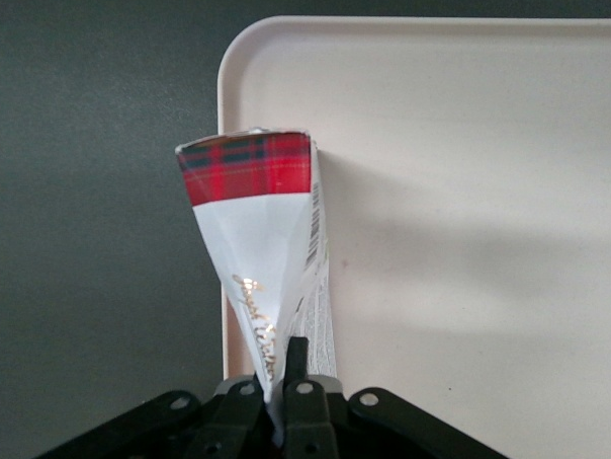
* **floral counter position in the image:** No floral counter in view
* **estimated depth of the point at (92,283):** 0.237 m
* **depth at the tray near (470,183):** 0.217 m
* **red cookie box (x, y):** (263,239)
